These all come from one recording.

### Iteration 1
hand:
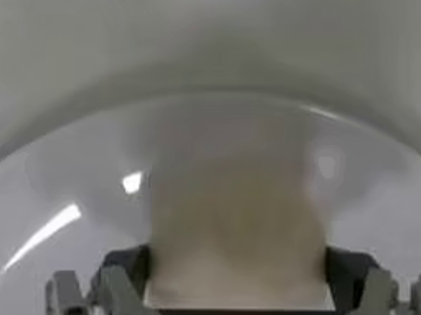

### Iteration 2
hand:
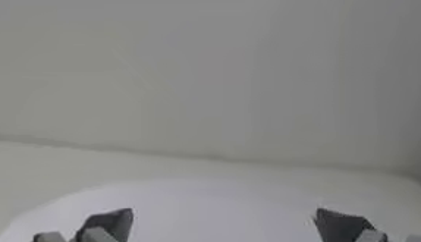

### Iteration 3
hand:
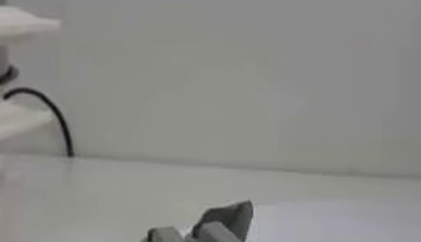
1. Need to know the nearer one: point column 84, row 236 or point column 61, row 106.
point column 84, row 236
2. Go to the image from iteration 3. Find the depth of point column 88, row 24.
66.0cm
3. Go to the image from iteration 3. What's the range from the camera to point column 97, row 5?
65.2cm
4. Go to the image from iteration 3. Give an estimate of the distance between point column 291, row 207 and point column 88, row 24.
35.7cm
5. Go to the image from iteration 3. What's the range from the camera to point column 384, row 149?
61.0cm
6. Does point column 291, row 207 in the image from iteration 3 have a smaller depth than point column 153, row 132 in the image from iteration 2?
yes
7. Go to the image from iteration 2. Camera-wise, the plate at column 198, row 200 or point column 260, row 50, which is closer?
the plate at column 198, row 200
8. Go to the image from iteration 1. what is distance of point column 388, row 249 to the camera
24.6cm
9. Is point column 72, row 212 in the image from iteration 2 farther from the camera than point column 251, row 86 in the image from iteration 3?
no
